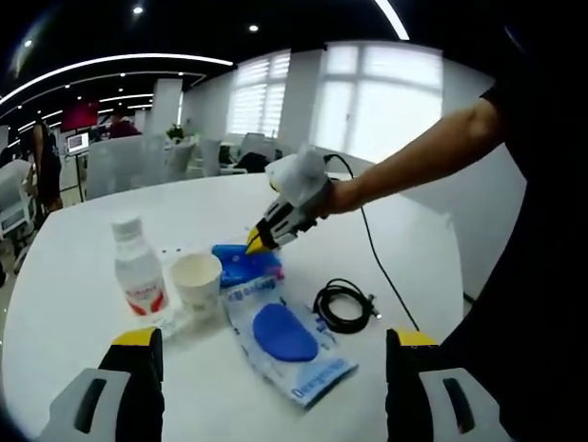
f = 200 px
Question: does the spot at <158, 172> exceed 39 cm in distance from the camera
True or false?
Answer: true

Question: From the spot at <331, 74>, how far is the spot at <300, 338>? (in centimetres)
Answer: Around 322.1 cm, point to point.

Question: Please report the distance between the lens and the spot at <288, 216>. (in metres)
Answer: I'd estimate 0.311 m.

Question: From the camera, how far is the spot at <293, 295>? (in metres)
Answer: About 0.346 m from the camera.

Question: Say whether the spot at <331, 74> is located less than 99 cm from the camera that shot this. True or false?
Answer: false

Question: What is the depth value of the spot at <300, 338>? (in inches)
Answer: Maybe 9.9 in.

